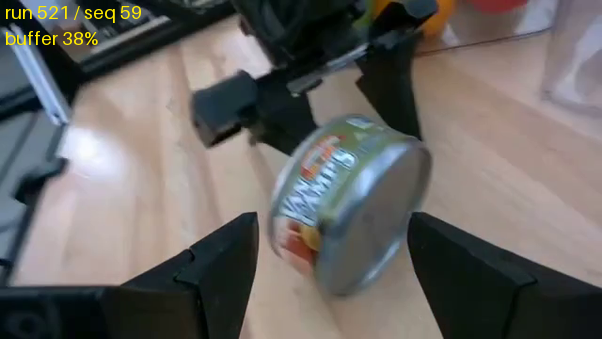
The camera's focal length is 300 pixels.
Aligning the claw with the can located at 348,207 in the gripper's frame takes 7 mm right and 2 mm up.
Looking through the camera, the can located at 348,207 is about 114 mm away.
